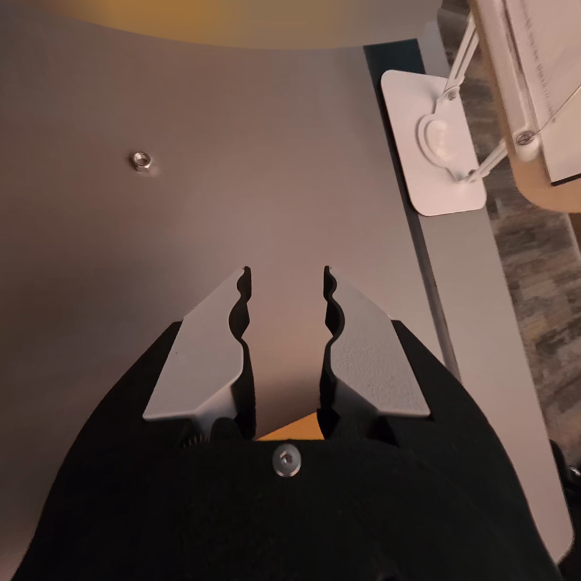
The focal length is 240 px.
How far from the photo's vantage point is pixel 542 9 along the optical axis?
206 millimetres

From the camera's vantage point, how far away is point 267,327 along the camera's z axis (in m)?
0.261

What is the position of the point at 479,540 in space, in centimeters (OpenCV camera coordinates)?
(3.1, 4.1, 4.0)

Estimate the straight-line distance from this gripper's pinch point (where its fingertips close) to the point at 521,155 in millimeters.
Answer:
253

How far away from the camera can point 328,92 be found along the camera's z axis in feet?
1.066

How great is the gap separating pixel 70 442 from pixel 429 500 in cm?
26.5

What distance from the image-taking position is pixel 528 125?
0.214m

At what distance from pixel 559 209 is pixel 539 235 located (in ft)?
7.154

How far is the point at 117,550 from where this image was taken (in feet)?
0.129

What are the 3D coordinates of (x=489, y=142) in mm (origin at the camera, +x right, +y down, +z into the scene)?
(1361, -1011, 1668)

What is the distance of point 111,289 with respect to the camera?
217 mm

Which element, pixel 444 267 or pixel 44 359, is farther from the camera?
pixel 444 267

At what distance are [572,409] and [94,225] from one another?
2.609m

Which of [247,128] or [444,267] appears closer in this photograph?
[247,128]

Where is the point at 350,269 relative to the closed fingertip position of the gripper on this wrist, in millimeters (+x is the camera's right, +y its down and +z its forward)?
(77, -11, 153)

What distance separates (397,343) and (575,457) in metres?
2.531

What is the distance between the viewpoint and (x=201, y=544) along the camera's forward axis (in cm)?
4.0

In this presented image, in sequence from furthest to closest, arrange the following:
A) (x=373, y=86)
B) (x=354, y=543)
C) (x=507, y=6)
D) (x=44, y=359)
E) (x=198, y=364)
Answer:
(x=373, y=86)
(x=507, y=6)
(x=44, y=359)
(x=198, y=364)
(x=354, y=543)

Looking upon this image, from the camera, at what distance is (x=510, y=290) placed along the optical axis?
154.6cm

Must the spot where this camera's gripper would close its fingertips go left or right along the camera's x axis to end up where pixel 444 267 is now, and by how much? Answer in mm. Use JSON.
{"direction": "right", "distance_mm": 230}

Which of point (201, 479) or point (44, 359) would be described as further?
point (44, 359)

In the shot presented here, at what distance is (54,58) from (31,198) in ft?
0.442

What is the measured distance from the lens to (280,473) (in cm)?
5.0

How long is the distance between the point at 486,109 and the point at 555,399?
78.64 inches

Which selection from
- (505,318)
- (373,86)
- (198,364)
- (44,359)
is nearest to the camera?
(198,364)

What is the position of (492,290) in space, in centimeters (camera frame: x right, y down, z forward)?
(32.5, 0.0, 39.2)

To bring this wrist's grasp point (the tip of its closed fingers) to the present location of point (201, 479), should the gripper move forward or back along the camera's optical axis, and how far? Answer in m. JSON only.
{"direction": "back", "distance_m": 0.105}
